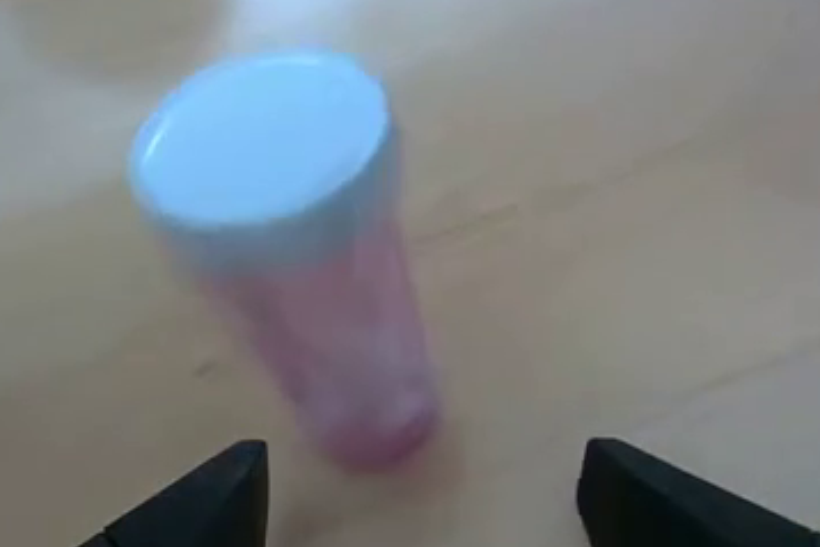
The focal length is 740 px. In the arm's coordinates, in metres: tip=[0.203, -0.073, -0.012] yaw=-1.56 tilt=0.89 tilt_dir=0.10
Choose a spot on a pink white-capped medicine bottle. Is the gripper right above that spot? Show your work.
Pink white-capped medicine bottle: pixel (294, 239)
Where the gripper would land: (418, 494)
Gap right in the picture ~ -0.009 m
Gap up in the picture ~ 0.004 m
Picture right, in the arm's axes = (cos(yaw), sin(yaw)) = (cos(-1.56), sin(-1.56)) = (0.011, -1.000)
Picture up, in the arm's axes = (-sin(yaw), cos(yaw)) = (1.000, 0.011)
Move = gap right * picture right + gap up * picture up = -0.009 * (0.011, -1.000) + 0.004 * (1.000, 0.011) = (0.004, 0.009) m
New position = tip + move = (0.203, -0.073) + (0.004, 0.009) = (0.207, -0.064) m
Length of the move = sqrt(0.004**2 + 0.009**2) = 0.010 m
Lined up (within 0.02 m)? 0.010 < 0.02, so yes
